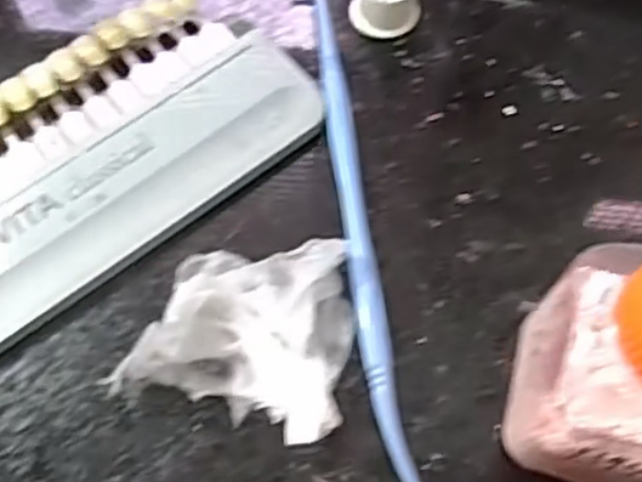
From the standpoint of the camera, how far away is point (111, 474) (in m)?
0.186

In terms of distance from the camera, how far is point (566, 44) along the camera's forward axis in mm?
249

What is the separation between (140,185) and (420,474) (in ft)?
0.344

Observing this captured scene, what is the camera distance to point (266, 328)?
0.203 m

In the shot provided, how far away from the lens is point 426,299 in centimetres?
21.0

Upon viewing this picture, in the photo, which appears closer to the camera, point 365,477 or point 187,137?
point 365,477

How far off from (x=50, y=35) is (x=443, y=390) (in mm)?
162

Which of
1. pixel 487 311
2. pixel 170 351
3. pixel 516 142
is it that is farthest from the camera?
pixel 516 142

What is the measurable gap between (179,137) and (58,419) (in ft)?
0.271

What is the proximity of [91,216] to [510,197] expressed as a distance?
116mm

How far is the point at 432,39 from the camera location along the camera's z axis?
0.805 feet

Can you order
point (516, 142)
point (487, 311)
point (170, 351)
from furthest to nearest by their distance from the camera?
point (516, 142) > point (487, 311) > point (170, 351)

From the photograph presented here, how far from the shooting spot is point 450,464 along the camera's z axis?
7.60 inches

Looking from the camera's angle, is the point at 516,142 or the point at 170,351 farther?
the point at 516,142

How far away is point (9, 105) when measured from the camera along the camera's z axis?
8.66 inches

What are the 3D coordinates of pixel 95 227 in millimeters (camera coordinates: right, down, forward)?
(-61, -4, 209)

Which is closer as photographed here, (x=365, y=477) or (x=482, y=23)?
(x=365, y=477)

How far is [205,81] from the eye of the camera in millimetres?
229

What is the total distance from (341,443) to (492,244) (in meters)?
0.069

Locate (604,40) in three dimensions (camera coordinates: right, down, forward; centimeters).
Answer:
(8.7, -6.2, 25.0)

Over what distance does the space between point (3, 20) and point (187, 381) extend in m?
0.135

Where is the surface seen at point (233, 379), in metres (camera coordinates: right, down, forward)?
(-0.022, 0.035, 0.198)

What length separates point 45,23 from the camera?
0.806ft
